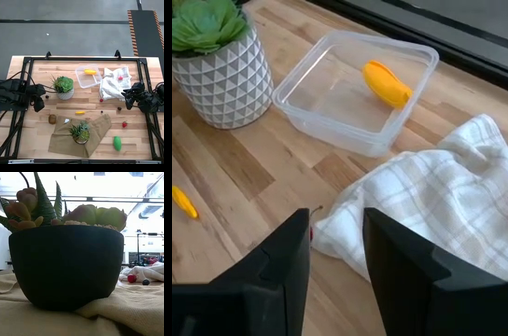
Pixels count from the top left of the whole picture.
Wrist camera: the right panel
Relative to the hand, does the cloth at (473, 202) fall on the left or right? right
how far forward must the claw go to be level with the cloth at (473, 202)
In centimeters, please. 17.6
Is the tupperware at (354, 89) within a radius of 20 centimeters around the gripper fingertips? no
